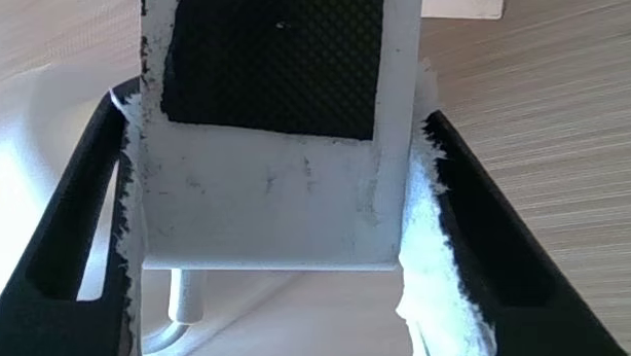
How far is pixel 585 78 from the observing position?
17.8 cm

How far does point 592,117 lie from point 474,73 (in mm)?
31

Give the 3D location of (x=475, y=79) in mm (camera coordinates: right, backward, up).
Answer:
(43, -191, 27)

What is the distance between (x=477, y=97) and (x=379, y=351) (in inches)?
3.55

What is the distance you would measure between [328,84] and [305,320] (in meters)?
0.15

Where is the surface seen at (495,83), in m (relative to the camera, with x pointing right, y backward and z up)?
(0.048, -0.189, 0.026)

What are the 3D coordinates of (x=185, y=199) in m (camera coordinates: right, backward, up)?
(-0.023, -0.115, -0.004)

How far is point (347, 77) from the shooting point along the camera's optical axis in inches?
4.41

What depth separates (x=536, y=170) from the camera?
18.9cm

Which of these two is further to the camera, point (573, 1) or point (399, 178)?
point (573, 1)

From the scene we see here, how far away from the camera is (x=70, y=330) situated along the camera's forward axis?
0.256 ft

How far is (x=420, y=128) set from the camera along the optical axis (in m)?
0.12

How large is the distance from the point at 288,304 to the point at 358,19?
0.499 feet

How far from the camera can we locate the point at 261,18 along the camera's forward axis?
109mm

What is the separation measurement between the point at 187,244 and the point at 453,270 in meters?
0.05

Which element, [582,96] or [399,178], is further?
[582,96]

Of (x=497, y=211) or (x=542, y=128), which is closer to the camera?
(x=497, y=211)

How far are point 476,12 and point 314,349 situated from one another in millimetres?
128

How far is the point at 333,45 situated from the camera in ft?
0.36

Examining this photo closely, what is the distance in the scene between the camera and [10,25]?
283mm

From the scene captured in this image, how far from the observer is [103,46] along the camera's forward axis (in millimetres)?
257
